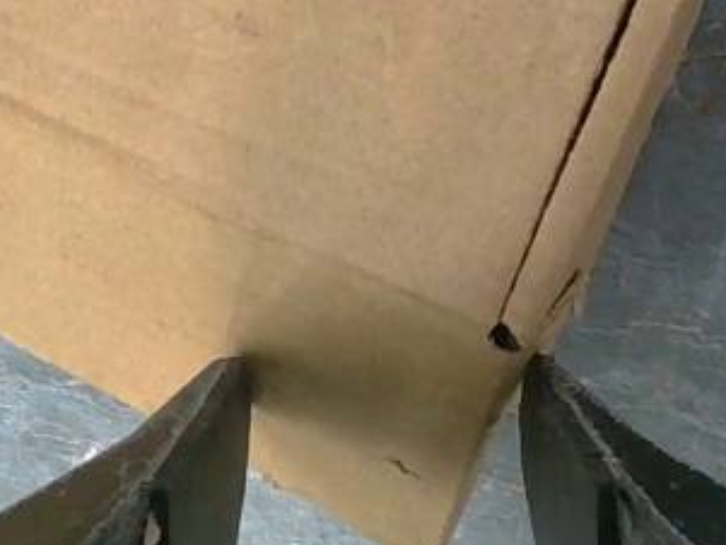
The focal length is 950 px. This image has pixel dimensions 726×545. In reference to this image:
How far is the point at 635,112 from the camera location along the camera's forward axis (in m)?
0.118

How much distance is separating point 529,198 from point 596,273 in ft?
0.179

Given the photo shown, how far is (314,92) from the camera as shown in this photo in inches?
5.17

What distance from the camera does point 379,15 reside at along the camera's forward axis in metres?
0.126

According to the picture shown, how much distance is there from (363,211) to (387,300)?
13mm

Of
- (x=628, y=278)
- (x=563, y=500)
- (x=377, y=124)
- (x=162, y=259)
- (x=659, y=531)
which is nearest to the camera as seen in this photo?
(x=659, y=531)

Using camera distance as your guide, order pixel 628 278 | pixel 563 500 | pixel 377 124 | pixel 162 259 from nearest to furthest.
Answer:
pixel 563 500 → pixel 377 124 → pixel 162 259 → pixel 628 278

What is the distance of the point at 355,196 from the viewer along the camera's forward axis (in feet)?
0.433

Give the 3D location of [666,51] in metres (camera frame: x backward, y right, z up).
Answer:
(-0.118, 0.039, 0.028)

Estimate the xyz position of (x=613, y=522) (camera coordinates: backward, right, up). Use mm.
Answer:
(-86, 23, -23)

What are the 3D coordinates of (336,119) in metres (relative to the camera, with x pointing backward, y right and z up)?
(-0.131, -0.004, 0.021)

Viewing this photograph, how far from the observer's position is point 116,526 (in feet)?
0.279

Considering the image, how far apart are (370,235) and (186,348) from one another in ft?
0.133

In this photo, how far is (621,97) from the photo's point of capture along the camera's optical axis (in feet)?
0.384

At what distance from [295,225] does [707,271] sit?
77 mm

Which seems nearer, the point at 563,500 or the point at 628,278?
the point at 563,500

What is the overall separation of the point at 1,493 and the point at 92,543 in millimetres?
160

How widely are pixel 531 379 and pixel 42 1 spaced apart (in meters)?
0.093

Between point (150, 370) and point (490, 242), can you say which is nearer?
point (490, 242)

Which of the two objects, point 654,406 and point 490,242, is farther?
point 654,406

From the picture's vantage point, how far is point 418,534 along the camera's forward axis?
150mm

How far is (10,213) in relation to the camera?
0.161 metres

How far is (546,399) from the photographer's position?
0.125 metres
